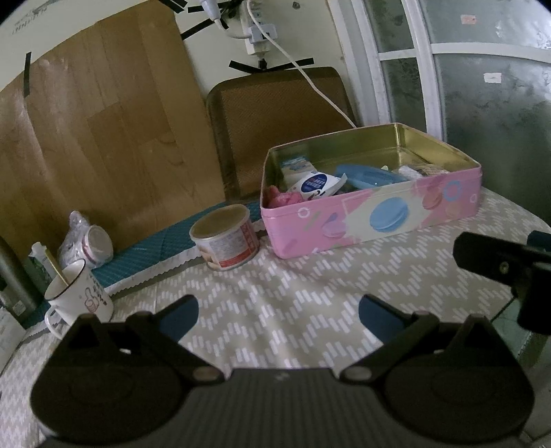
Range to the white-and-blue packet, in inches?
15.2

Do you see a round can anywhere? (Y/N)
Y

Give me the range from the camera to the white mug. In inches, please.
9.7

